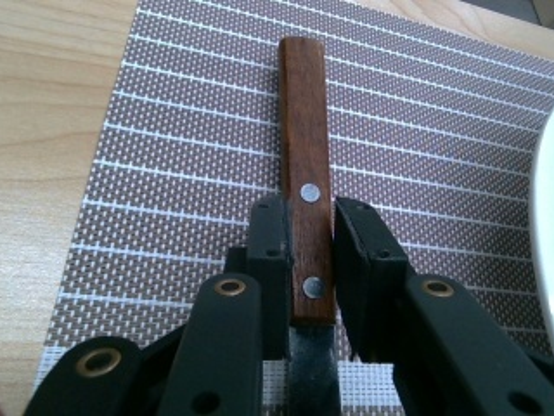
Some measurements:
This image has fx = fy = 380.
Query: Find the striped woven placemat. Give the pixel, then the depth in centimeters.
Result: <170, 174>, 11.8 centimetres
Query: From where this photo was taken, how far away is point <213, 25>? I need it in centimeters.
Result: 14.7
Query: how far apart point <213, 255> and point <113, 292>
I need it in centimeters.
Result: 2.9
